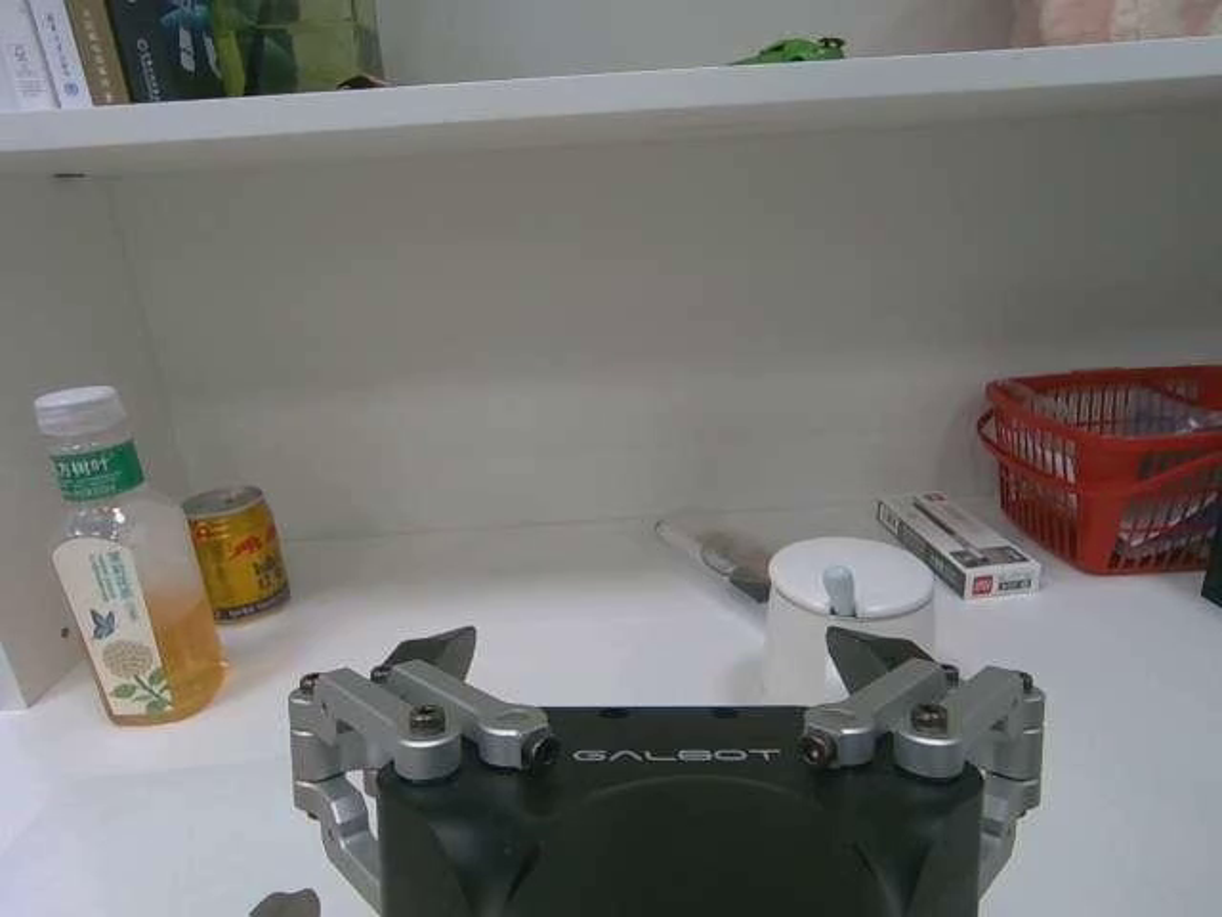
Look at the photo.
The juice bottle at <113, 575>: how long, in cm? Digits only.
Answer: 20.6
How far away from the viewer does the juice bottle at <113, 575> sit, in cm? Digits only.
Answer: 42.4
Can you tell how far the small box at <957, 547> is from the camera, in cm? Digits only.
Answer: 57.1
